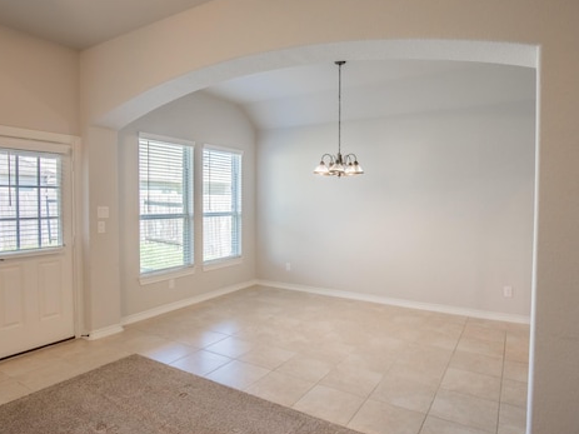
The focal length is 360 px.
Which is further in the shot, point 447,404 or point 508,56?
point 447,404

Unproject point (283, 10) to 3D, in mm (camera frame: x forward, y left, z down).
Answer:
(2392, 44, -1431)

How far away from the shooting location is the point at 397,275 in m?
5.12

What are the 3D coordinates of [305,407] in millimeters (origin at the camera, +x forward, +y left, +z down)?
(2645, -116, 1361)

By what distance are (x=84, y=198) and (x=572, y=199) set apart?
4.10 meters

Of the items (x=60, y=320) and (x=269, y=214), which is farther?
(x=269, y=214)

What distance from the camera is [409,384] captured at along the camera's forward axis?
117 inches

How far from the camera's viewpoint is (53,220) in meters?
3.63

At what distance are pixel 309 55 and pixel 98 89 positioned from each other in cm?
237

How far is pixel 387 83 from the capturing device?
4420 millimetres

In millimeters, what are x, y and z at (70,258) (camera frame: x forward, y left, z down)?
(3786, 2310, 427)

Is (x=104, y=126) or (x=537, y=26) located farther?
(x=104, y=126)

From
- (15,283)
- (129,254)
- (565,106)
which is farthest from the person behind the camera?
(129,254)

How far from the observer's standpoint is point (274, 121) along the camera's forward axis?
5.90 metres

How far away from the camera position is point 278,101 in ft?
17.7

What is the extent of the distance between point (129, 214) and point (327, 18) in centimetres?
330

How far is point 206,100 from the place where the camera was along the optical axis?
5.22 meters

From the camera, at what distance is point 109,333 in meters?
4.00

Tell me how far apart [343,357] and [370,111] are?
10.9ft

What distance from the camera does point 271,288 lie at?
6.11 metres

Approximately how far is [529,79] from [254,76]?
3.13m

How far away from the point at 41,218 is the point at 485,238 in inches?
199

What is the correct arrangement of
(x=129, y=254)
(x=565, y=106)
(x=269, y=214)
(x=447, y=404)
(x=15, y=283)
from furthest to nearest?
1. (x=269, y=214)
2. (x=129, y=254)
3. (x=15, y=283)
4. (x=447, y=404)
5. (x=565, y=106)
